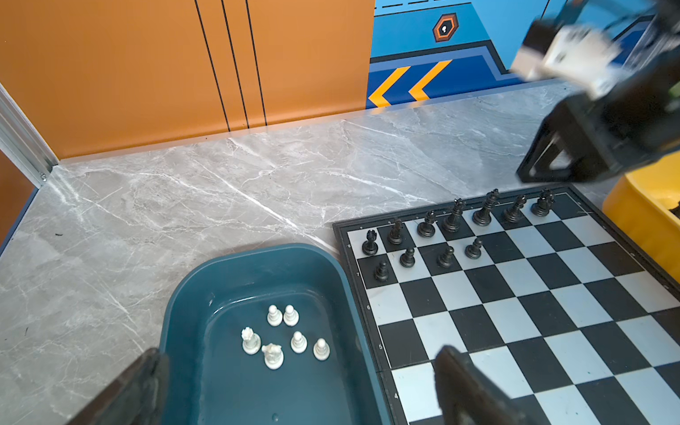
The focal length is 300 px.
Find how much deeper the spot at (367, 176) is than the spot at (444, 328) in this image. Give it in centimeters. 15.6 cm
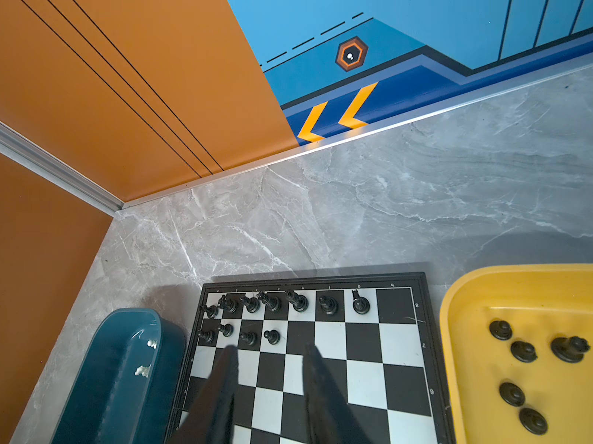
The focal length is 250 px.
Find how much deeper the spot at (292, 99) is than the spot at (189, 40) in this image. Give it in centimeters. 8.2 cm
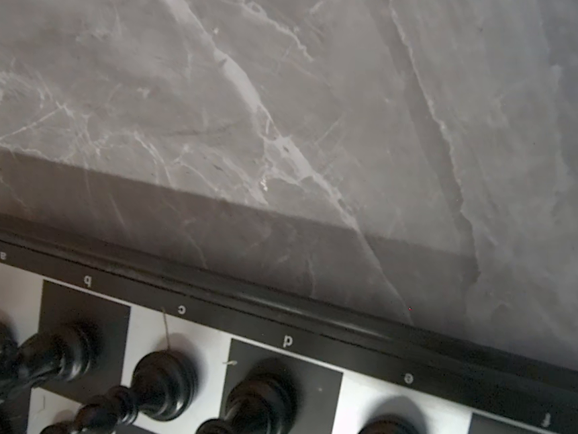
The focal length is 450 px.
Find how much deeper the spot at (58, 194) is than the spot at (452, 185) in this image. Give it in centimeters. 5.9 cm
